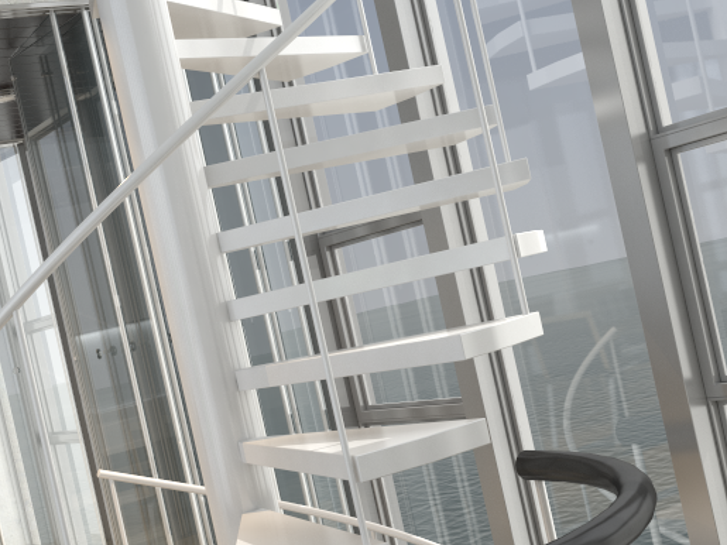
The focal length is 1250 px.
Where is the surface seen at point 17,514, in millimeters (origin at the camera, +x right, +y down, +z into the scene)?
(-2040, 1430, 7194)

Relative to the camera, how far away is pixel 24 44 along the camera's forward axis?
17.0 feet

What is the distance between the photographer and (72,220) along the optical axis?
5.08 meters

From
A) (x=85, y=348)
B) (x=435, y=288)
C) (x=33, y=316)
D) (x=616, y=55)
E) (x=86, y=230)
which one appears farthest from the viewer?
(x=33, y=316)

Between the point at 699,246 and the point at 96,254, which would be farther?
the point at 96,254

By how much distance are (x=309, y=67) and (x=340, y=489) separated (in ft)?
6.20

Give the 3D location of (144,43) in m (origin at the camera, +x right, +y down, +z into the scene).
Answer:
(-0.62, -0.65, 3.54)

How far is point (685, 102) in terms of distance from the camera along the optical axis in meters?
3.83

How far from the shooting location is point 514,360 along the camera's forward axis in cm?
459

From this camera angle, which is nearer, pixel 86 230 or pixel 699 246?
pixel 86 230

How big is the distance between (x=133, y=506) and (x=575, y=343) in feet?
6.45

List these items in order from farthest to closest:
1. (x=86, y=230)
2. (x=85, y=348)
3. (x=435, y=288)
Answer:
1. (x=85, y=348)
2. (x=435, y=288)
3. (x=86, y=230)

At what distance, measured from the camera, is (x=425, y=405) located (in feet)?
16.5

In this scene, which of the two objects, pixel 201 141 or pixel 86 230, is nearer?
pixel 86 230

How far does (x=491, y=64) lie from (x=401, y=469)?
207 cm

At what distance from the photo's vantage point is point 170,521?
5060 mm

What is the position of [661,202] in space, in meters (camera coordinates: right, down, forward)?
(0.89, -0.21, 3.91)

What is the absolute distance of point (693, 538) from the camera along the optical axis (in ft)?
12.9

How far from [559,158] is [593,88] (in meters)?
0.37

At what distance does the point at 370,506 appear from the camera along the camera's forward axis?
5348mm

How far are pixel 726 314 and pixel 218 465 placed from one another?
1.57m

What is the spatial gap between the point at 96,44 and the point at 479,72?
155 centimetres

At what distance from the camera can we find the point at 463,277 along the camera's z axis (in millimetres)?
4619
